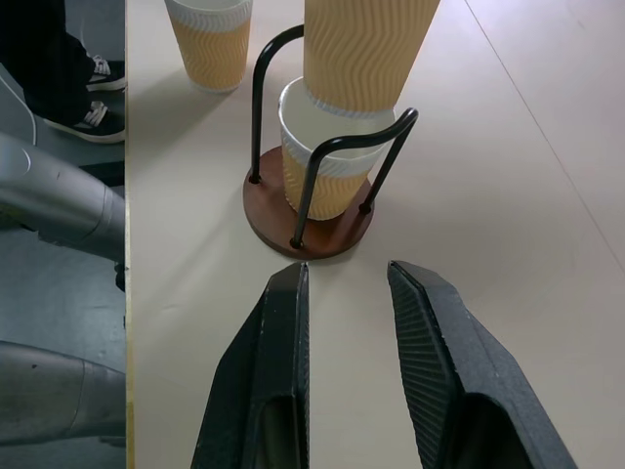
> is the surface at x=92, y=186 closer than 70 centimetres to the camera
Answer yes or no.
Yes.
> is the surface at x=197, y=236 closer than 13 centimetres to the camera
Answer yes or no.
No.
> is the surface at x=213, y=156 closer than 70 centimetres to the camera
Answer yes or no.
Yes.
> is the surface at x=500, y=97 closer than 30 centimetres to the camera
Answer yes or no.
No.
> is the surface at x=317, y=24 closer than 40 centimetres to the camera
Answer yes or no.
Yes.
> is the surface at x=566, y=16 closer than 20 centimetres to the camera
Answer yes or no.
No.
